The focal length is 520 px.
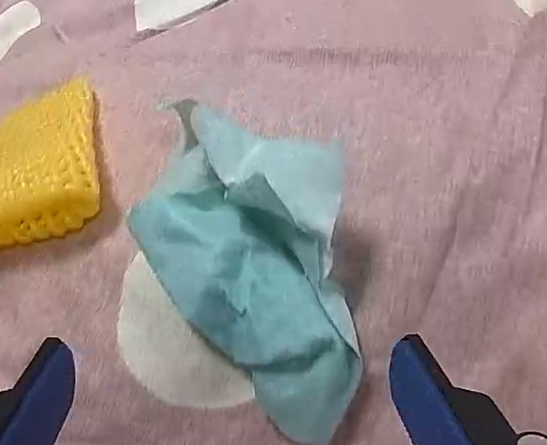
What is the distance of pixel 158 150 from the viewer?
19.7cm

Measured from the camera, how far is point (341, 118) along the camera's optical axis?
17.1 centimetres

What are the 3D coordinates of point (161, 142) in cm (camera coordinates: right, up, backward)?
(-4.4, 3.2, -19.8)

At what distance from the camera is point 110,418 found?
6.17 inches

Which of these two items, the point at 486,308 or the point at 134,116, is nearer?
the point at 486,308

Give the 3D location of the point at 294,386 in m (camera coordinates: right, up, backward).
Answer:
(0.007, -0.047, -0.143)

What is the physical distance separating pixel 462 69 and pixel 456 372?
0.097 metres

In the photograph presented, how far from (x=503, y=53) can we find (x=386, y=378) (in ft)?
0.369

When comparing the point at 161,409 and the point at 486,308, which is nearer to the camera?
the point at 486,308

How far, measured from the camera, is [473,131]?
0.148 m

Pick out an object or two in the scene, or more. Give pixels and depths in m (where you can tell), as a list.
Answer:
- net [30, 184]
- tissue [256, 259]: 0.154 m

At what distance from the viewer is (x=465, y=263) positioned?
13.8 centimetres

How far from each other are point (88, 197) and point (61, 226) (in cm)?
1.8

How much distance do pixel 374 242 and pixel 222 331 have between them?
0.052 m

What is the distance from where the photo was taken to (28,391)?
0.283 feet

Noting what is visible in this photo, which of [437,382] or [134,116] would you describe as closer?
[437,382]

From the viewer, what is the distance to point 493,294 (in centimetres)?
13.3

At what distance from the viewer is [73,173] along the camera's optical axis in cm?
17.4
